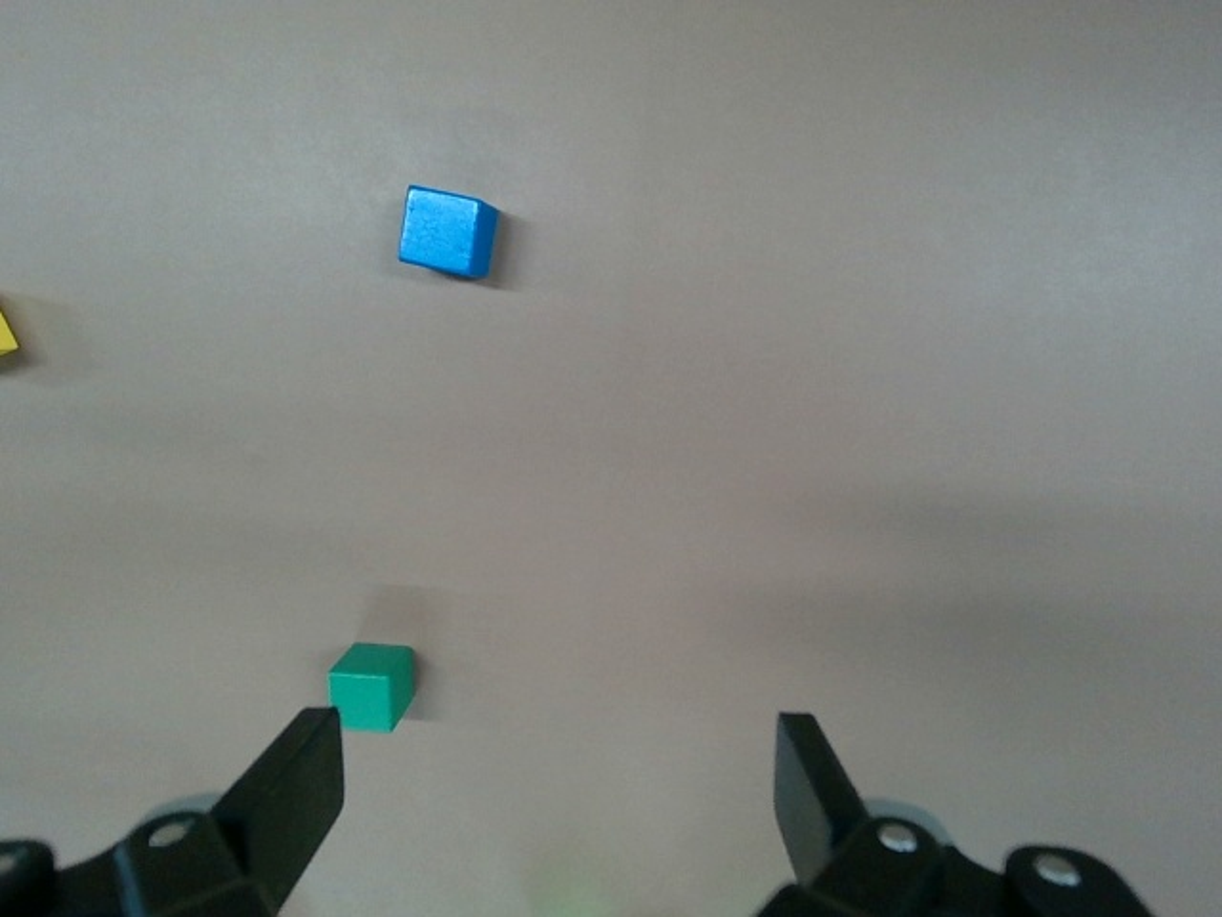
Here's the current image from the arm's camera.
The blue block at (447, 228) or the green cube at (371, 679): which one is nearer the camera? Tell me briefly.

the blue block

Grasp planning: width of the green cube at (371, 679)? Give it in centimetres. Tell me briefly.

Just about 6.4 centimetres.

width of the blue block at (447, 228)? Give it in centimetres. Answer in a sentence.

I'd estimate 5.9 centimetres.

